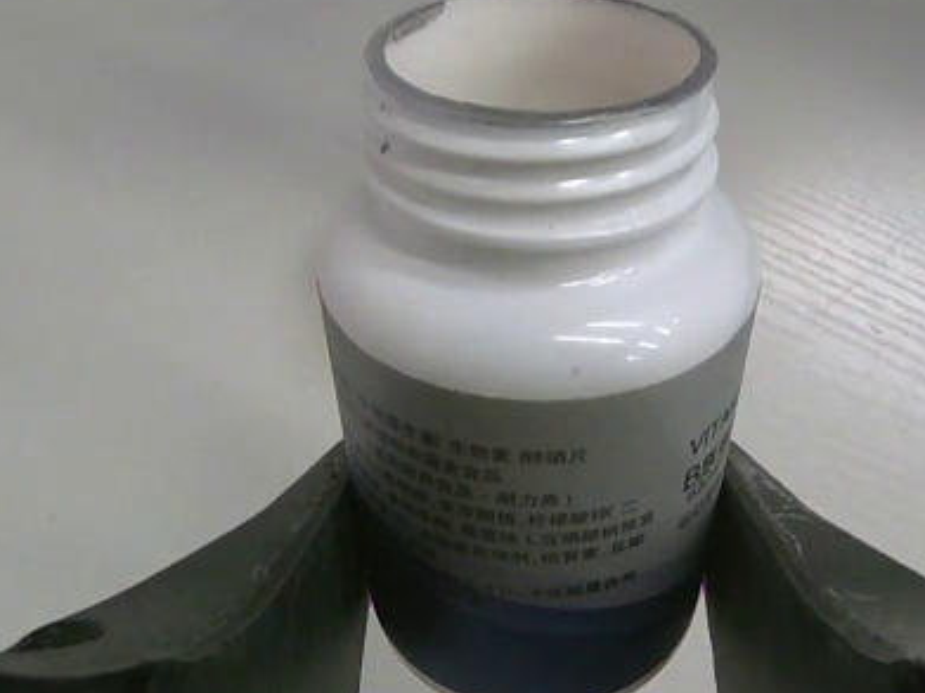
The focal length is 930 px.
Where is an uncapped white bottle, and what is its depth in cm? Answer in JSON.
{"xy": [538, 318], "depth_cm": 9.3}
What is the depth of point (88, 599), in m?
0.33
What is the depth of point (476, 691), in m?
0.13
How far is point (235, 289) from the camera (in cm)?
34.0
